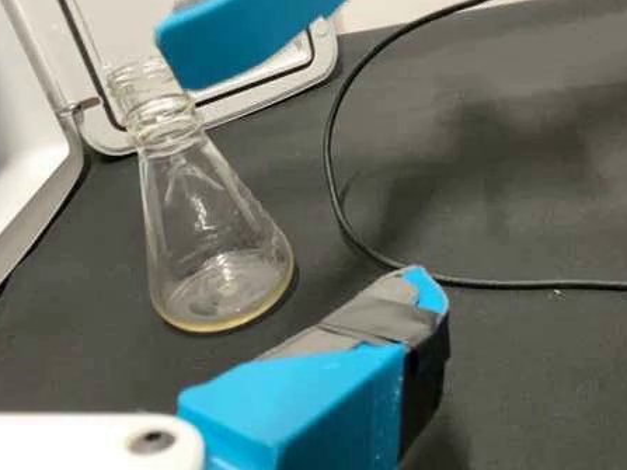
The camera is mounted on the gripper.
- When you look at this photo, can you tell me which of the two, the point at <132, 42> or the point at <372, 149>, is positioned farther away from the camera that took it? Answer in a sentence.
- The more distant is the point at <132, 42>.
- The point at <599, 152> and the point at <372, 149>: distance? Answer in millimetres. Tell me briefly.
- Roughly 159 mm in a straight line.
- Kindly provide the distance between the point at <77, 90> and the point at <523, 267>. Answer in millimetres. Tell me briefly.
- Somewhere around 412 mm.
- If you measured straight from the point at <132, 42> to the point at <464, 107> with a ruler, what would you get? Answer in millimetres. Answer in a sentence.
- It's about 293 mm.
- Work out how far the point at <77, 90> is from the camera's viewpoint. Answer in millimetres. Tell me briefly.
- 546 mm, roughly.
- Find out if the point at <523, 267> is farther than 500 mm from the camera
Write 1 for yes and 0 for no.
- 0
